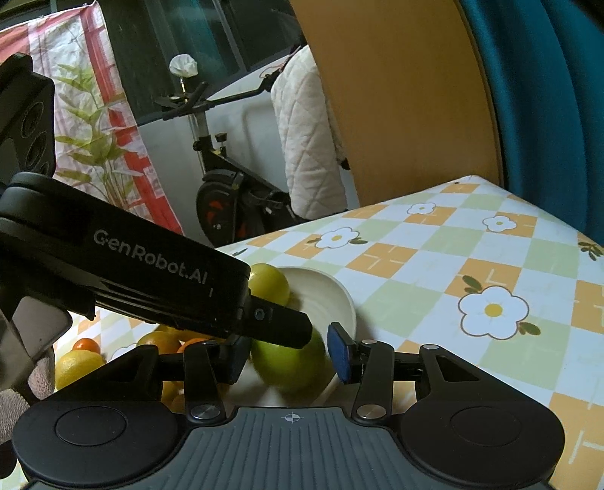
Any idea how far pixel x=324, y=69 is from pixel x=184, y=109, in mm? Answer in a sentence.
The estimated distance from pixel x=184, y=109 to pixel x=324, y=69 is 647 mm.
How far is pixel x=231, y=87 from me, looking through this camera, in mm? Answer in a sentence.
The camera is separated from pixel x=231, y=87 by 1223 mm.
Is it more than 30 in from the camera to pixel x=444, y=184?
no
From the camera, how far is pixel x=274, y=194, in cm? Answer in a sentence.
The estimated depth of pixel x=274, y=194 from the camera is 90.4 cm.
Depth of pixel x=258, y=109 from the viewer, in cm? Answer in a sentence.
The distance from the camera to pixel x=258, y=109 is 124.0 cm.
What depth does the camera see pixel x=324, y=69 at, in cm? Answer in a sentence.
From the viewpoint of this photo, pixel x=324, y=69 is 44.9 cm away.
